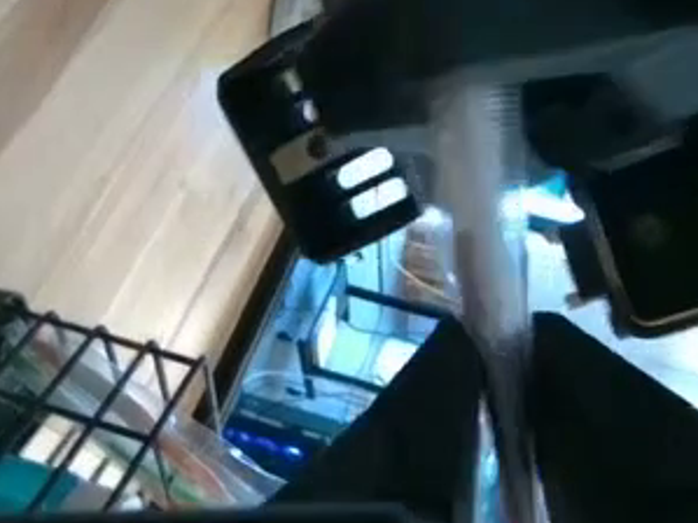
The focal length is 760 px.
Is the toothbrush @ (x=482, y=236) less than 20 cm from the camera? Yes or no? yes
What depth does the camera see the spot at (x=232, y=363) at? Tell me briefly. 61.5 cm.
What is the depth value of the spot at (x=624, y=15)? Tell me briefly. 10.9 cm, roughly.
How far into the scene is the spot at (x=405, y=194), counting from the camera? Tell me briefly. Approximately 20.3 cm.
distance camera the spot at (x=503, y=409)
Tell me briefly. The spot at (x=503, y=409) sits about 9.1 cm away.
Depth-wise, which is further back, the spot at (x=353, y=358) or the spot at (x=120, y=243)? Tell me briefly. The spot at (x=353, y=358) is further.
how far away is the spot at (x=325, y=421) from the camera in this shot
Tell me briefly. 329.6 cm.
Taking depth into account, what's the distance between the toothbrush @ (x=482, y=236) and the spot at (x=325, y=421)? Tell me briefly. That's roughly 327.6 cm.
